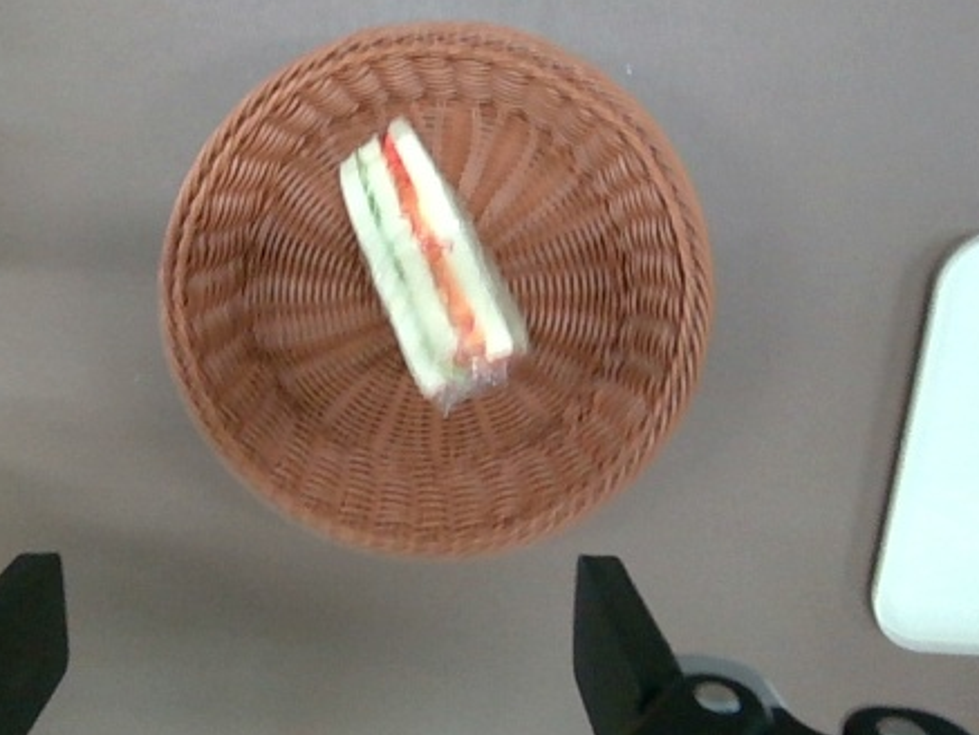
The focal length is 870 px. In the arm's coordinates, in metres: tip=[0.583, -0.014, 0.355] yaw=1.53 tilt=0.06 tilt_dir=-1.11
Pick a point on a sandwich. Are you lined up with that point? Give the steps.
Sandwich: at (431, 265)
Going straight down, the gripper lands at: (388, 296)
Error right in the image ≈ 0.020 m
Error up in the image ≈ 0.015 m
Image right, in the arm's axes = (cos(yaw), sin(yaw)) = (cos(1.53), sin(1.53)) = (0.041, 0.999)
Image up, in the arm's axes = (-sin(yaw), cos(yaw)) = (-0.999, 0.041)
Move = error right * image right + error up * image up = 0.020 * (0.041, 0.999) + 0.015 * (-0.999, 0.041) = (-0.014, 0.021) m
Target = tip + move = (0.583, -0.014) + (-0.014, 0.021) = (0.569, 0.007) m
Length of the move = sqrt((-0.014)^2 + 0.021^2) = 0.025 m
Lined up (within 0.02 m)? 0.025 >= 0.02, so no
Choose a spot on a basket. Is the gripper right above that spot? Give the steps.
Basket: at (274, 346)
Going straight down, the gripper lands at: (388, 296)
Error right in the image ≈ -0.073 m
Error up in the image ≈ -0.048 m
Image right, in the arm's axes = (cos(yaw), sin(yaw)) = (cos(1.53), sin(1.53)) = (0.041, 0.999)
Image up, in the arm's axes = (-sin(yaw), cos(yaw)) = (-0.999, 0.041)
Move = error right * image right + error up * image up = -0.073 * (0.041, 0.999) + (-0.048) * (-0.999, 0.041) = (0.045, -0.075) m
Target = tip + move = (0.583, -0.014) + (0.045, -0.075) = (0.628, -0.089) m
Length of the move = sqrt(0.045^2 + (-0.075)^2) = 0.087 m
Lined up (within 0.02 m)? 0.087 >= 0.02, so no
